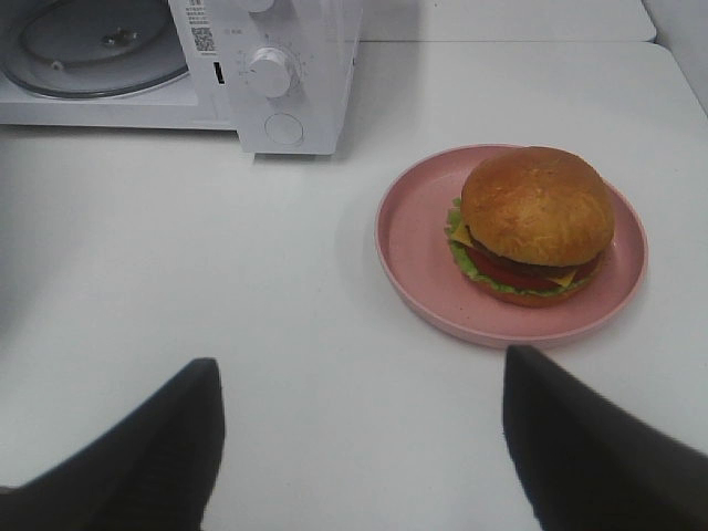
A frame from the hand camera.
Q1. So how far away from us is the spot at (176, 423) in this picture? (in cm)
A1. 9.3 centimeters.

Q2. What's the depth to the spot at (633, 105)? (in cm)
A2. 59.2 centimeters.

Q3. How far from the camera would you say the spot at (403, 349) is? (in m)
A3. 0.405 meters.

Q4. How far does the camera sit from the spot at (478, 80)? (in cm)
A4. 63.5 centimeters.

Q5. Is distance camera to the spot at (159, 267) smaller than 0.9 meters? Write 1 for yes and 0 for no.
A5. 1

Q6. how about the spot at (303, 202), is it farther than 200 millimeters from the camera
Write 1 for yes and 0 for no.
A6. 1

